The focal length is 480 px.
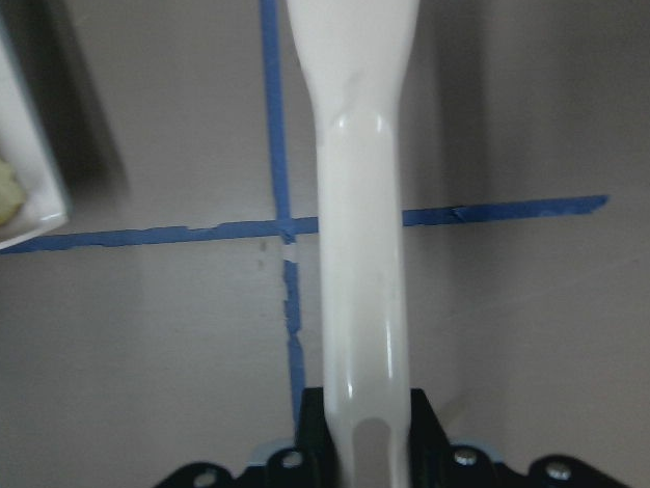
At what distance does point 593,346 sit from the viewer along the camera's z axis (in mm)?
281

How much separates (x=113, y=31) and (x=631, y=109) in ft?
0.94

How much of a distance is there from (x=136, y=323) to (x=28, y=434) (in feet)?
0.39

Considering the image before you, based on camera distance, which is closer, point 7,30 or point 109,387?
point 7,30

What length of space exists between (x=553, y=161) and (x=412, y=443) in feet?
0.64

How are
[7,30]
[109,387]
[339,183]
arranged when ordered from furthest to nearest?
[109,387] → [7,30] → [339,183]

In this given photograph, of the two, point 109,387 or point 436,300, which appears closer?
point 436,300

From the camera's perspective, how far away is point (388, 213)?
0.13 metres

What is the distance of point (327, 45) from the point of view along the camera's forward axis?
13.0cm

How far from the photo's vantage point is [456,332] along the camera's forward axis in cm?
28.7

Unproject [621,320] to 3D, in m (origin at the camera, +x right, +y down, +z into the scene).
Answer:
(0.171, 0.044, 0.276)

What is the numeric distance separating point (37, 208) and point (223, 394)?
16.2 centimetres

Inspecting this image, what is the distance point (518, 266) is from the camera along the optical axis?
27.6 cm

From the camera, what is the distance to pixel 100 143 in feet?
0.94

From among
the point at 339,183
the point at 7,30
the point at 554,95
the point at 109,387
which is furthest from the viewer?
the point at 109,387

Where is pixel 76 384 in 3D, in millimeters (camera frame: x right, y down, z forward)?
(-164, 93, 318)

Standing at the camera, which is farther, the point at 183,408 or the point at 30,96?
the point at 183,408

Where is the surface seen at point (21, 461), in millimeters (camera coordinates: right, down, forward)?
(-211, 151, 334)

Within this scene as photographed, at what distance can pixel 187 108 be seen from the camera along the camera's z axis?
0.28 meters

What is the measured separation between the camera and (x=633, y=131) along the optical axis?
0.26 metres

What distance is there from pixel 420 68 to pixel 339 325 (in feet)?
0.60

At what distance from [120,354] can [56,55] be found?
18.4cm

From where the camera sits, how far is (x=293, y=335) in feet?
0.97
